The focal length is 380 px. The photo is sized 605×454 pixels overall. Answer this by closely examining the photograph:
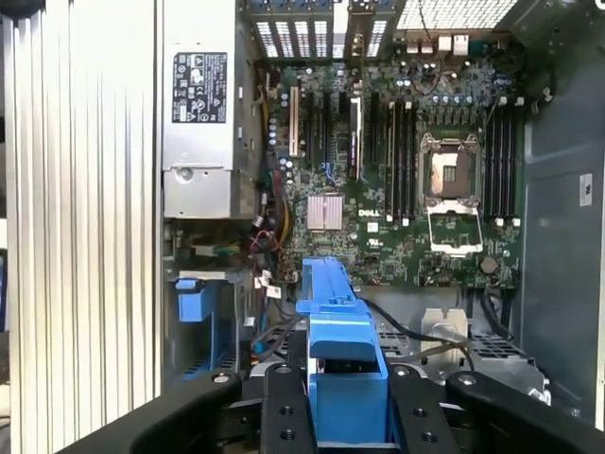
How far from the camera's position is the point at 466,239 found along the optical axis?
479 mm

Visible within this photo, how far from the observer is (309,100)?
1.575 ft

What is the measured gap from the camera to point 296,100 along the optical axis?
47.5 centimetres

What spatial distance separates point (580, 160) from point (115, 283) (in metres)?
0.591

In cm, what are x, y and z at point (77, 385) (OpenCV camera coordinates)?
(-32.8, 22.4, 54.3)

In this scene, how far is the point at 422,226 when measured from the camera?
1.578 ft

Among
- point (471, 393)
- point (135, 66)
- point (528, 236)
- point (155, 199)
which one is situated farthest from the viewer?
point (135, 66)

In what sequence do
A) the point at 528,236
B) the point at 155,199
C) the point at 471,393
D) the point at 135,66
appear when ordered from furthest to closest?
the point at 135,66, the point at 528,236, the point at 155,199, the point at 471,393

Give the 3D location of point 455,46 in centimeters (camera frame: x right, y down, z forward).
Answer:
(18.2, -22.0, 44.1)

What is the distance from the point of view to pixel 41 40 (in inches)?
20.82

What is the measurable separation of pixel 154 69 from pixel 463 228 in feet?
1.303

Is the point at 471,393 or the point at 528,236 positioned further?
the point at 528,236

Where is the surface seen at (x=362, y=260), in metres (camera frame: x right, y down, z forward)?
(0.079, 0.037, 0.489)

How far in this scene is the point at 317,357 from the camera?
0.111m

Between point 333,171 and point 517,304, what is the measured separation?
29.5 cm

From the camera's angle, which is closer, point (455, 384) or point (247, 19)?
point (455, 384)

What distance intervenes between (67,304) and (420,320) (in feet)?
1.611

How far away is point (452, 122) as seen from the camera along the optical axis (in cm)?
47.3

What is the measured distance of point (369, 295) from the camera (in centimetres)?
49.7

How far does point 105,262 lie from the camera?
0.537m

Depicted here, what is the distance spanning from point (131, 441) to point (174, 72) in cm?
33.8

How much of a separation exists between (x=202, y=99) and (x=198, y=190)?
0.275 feet

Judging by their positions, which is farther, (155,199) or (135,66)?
(135,66)
